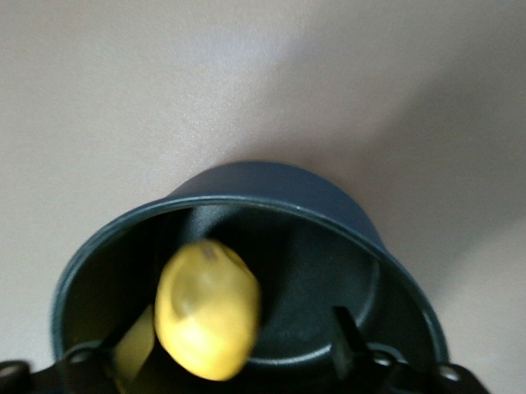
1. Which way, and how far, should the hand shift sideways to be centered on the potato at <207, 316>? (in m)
0.017 metres left.
